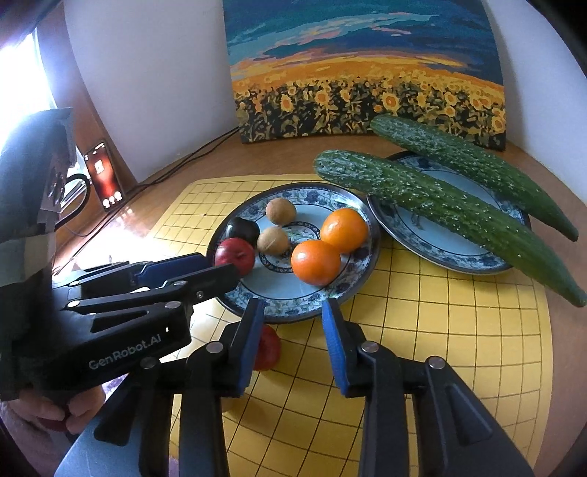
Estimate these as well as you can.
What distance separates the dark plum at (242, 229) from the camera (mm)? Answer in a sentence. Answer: The dark plum at (242, 229) has a depth from the camera of 184 millimeters.
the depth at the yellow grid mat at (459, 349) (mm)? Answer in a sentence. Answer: The yellow grid mat at (459, 349) has a depth from the camera of 106 millimeters.
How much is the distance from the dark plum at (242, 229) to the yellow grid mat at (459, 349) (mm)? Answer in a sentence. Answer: The Euclidean distance from the dark plum at (242, 229) to the yellow grid mat at (459, 349) measures 187 millimeters.
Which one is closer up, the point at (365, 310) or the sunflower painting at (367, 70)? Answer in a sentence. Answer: Depth-wise, of the point at (365, 310) and the sunflower painting at (367, 70), the nearer is the point at (365, 310).
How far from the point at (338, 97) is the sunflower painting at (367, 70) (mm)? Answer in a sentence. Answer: The estimated distance from the point at (338, 97) to the sunflower painting at (367, 70) is 69 millimeters.
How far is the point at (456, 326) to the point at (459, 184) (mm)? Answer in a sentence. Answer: The distance separating the point at (456, 326) and the point at (459, 184) is roughly 159 millimeters.
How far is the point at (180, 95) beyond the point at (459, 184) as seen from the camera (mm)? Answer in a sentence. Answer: How much farther the point at (180, 95) is than the point at (459, 184) from the camera: 172 millimeters.
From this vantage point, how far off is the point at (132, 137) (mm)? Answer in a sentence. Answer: From the viewpoint of this photo, the point at (132, 137) is 374 millimeters away.
